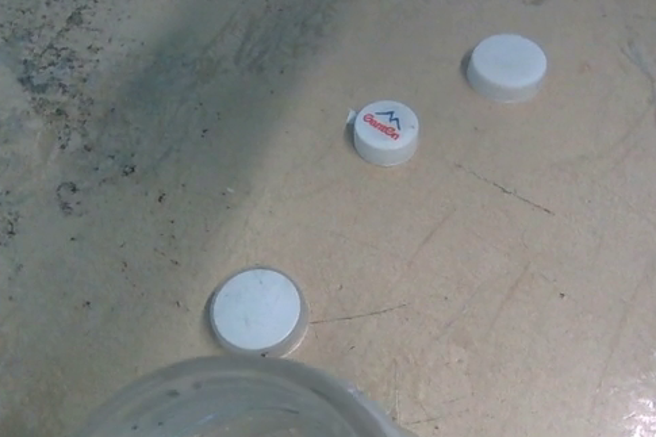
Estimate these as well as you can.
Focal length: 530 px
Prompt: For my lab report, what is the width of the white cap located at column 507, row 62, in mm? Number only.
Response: 39

